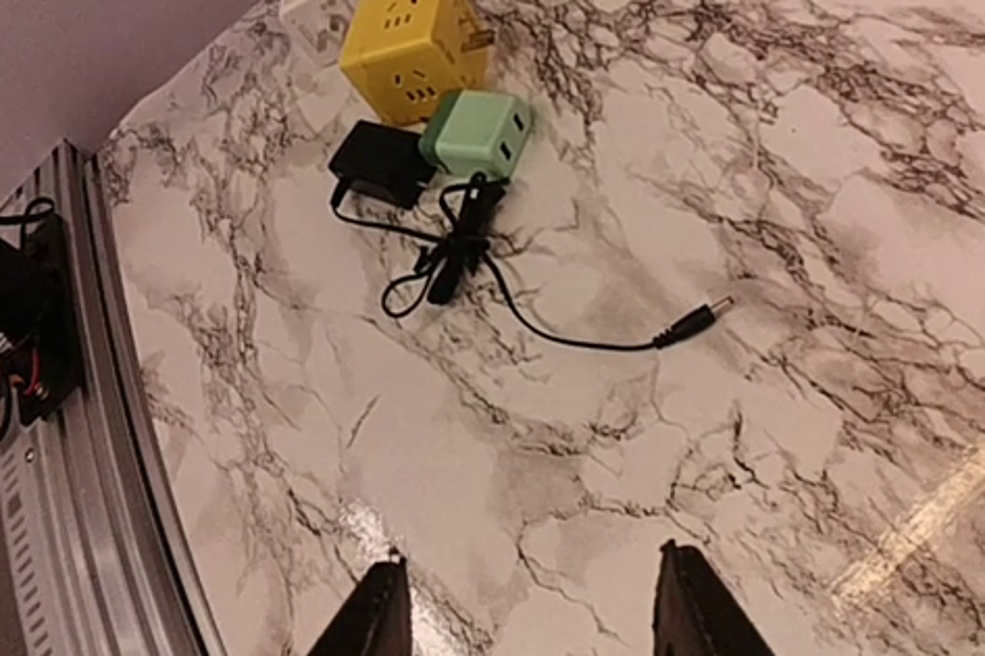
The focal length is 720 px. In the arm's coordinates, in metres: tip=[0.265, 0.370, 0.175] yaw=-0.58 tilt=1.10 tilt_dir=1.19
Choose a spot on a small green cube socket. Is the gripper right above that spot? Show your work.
Small green cube socket: pixel (477, 130)
Where the gripper would land: (691, 627)
Offset right in the picture: about -0.072 m
Offset up in the picture: about 0.229 m
Picture right, in the arm's axes = (cos(yaw), sin(yaw)) = (cos(-0.58), sin(-0.58)) = (0.836, -0.548)
Picture up, in the arm's axes = (-sin(yaw), cos(yaw)) = (0.548, 0.836)
Move = offset right * picture right + offset up * picture up = -0.072 * (0.836, -0.548) + 0.229 * (0.548, 0.836) = (0.065, 0.231) m
New position = tip + move = (0.265, 0.370) + (0.065, 0.231) = (0.330, 0.601) m
Length of the move = sqrt(0.065^2 + 0.231^2) = 0.240 m
Lined up (within 0.02 m)? 0.240 >= 0.02, so no
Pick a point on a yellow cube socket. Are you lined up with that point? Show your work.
Yellow cube socket: pixel (417, 44)
Where the gripper would land: (691, 627)
Offset right in the picture: about -0.094 m
Offset up in the picture: about 0.269 m
Picture right, in the arm's axes = (cos(yaw), sin(yaw)) = (cos(-0.58), sin(-0.58)) = (0.836, -0.548)
Picture up, in the arm's axes = (-sin(yaw), cos(yaw)) = (0.548, 0.836)
Move = offset right * picture right + offset up * picture up = -0.094 * (0.836, -0.548) + 0.269 * (0.548, 0.836) = (0.069, 0.276) m
New position = tip + move = (0.265, 0.370) + (0.069, 0.276) = (0.334, 0.646) m
Length of the move = sqrt(0.069^2 + 0.276^2) = 0.284 m
Lined up (within 0.02 m)? 0.284 >= 0.02, so no
